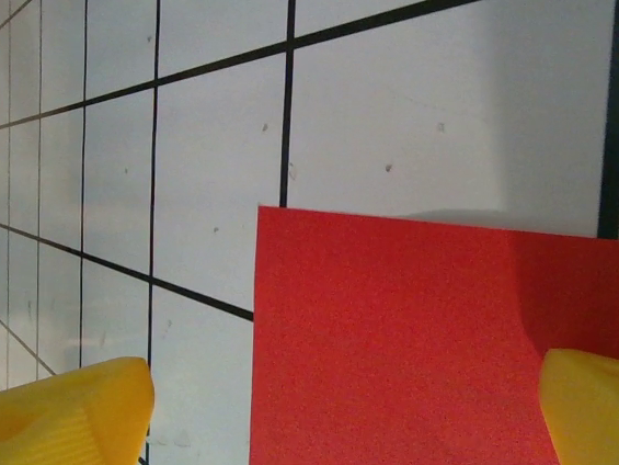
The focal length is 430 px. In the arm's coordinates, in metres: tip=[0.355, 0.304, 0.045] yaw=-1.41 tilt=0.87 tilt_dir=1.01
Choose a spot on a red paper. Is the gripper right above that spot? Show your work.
Red paper: pixel (403, 332)
Spot straight below the gripper: (423, 348)
Error right in the image ~ -0.006 m
Error up in the image ~ 0.004 m
Image right, in the arm's axes = (cos(yaw), sin(yaw)) = (cos(-1.41), sin(-1.41)) = (0.160, -0.987)
Image up, in the arm's axes = (-sin(yaw), cos(yaw)) = (0.987, 0.160)
Move = error right * image right + error up * image up = -0.006 * (0.160, -0.987) + 0.004 * (0.987, 0.160) = (0.003, 0.007) m
New position = tip + move = (0.355, 0.304) + (0.003, 0.007) = (0.358, 0.311) m
Distance to move = sqrt(0.003**2 + 0.007**2) = 0.008 m
Lined up (within 0.02 m)? 0.008 < 0.02, so yes
